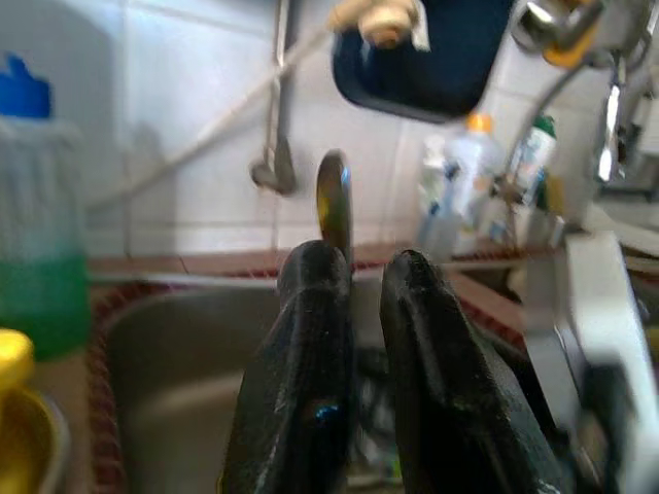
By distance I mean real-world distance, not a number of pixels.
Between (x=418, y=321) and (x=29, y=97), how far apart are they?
30.2 centimetres

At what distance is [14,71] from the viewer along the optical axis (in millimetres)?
256

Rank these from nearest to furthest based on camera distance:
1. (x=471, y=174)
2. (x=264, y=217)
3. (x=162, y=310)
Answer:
(x=162, y=310), (x=264, y=217), (x=471, y=174)

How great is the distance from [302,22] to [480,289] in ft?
1.376

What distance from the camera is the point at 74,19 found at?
1.283 feet

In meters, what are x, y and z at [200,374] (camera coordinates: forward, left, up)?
(0.477, 0.153, -0.147)

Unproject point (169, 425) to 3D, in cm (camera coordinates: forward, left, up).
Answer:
(43.1, 17.1, -18.7)

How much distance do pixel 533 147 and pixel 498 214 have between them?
13.7 cm

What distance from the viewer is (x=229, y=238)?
544 mm

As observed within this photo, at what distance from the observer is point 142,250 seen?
1.609 feet

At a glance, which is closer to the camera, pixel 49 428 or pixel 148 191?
pixel 49 428

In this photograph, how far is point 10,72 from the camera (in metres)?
0.255

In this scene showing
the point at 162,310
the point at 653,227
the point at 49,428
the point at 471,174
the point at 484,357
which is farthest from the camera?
the point at 653,227

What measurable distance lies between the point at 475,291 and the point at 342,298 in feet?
1.749

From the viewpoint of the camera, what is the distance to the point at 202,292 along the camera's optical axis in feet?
1.488

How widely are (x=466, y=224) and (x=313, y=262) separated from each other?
0.618 m

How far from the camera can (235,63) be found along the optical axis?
0.474 m

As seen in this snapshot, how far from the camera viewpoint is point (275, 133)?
501 mm

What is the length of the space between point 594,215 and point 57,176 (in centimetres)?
92.0

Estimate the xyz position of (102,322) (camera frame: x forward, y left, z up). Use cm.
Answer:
(36.5, 20.4, -6.7)

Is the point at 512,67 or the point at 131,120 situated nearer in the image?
the point at 131,120

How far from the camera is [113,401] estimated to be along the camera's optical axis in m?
0.287
